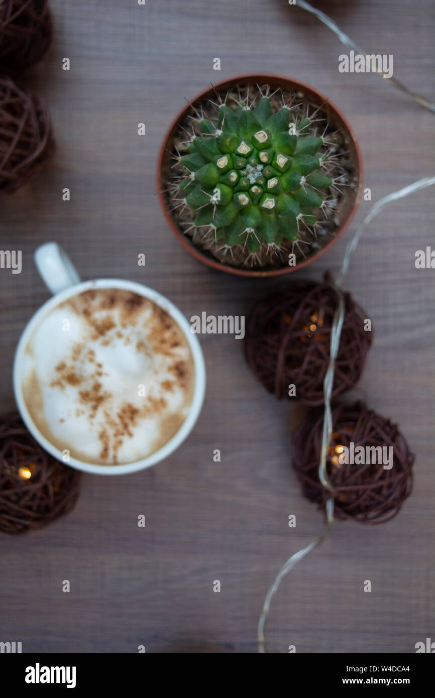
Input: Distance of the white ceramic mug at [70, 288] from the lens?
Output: 37.1 cm
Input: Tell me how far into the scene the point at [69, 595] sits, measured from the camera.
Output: 41.7 cm
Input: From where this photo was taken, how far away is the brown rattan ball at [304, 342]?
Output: 37.3 cm
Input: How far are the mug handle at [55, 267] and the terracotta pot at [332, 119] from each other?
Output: 14.7 cm
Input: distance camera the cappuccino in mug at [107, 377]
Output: 38.0 cm
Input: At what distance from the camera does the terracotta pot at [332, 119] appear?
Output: 36.5 cm
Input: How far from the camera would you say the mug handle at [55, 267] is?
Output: 37.4 cm
